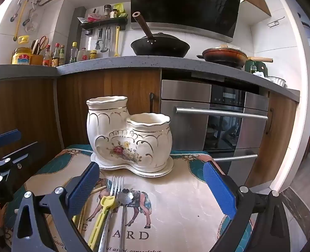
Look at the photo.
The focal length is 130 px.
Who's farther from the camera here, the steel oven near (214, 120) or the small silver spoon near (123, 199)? The steel oven.
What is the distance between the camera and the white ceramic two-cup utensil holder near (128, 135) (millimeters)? ~219 millimeters.
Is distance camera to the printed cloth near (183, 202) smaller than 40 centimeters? Yes.
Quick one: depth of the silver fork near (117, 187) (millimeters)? ~214 millimeters.
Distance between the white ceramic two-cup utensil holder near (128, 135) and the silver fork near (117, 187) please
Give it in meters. ~0.099 meters.
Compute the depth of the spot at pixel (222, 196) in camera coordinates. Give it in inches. ~2.7 inches.
